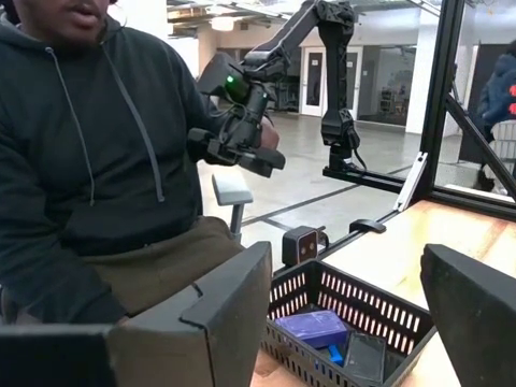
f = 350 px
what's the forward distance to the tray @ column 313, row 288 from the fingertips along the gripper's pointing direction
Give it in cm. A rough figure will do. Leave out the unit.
23

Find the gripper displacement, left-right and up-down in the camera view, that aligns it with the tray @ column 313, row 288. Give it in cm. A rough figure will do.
1 left, 18 down

